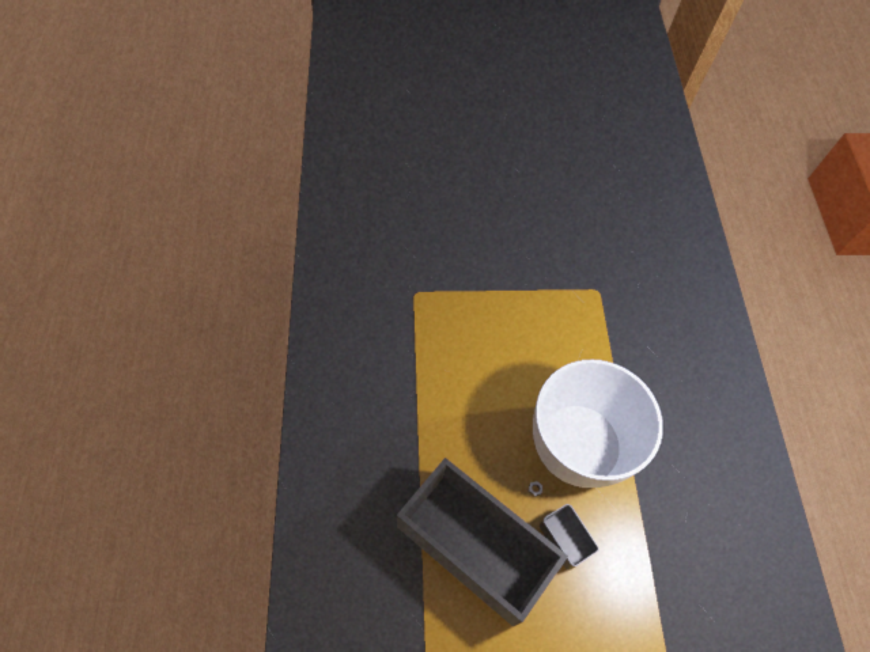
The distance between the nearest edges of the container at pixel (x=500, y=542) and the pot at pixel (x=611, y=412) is 87 mm.
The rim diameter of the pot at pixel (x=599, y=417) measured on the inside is 171 mm.
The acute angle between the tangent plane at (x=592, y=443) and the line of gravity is 90 degrees.
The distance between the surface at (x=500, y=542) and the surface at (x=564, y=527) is 101 mm.
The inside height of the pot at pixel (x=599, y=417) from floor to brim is 120 mm.
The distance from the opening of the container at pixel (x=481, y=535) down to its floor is 75 mm.
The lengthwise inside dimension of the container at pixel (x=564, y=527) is 75 mm.
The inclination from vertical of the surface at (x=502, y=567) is 90 degrees.
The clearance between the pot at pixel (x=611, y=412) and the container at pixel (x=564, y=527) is 29 mm.
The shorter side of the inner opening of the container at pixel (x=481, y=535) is 92 mm.
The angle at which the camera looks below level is 62 degrees.
